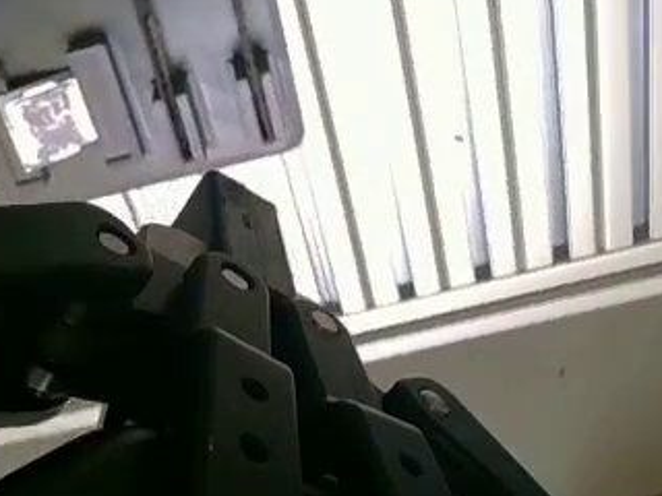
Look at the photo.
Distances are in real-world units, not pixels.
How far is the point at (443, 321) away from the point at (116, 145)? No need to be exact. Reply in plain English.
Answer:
distance from the point at (443, 321) to the point at (116, 145) is roughly 199 mm
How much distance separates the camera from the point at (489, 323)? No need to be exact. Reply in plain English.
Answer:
The camera is separated from the point at (489, 323) by 448 mm.
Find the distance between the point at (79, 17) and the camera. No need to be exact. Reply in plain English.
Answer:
The camera sees the point at (79, 17) at a depth of 325 mm.
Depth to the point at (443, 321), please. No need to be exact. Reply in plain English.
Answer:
The depth of the point at (443, 321) is 447 mm.
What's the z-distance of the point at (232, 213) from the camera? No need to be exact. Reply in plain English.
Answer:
The image puts the point at (232, 213) at a depth of 144 mm.
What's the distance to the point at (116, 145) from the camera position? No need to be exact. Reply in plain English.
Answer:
The range from the camera to the point at (116, 145) is 352 mm.
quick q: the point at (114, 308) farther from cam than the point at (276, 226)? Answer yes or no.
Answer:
No
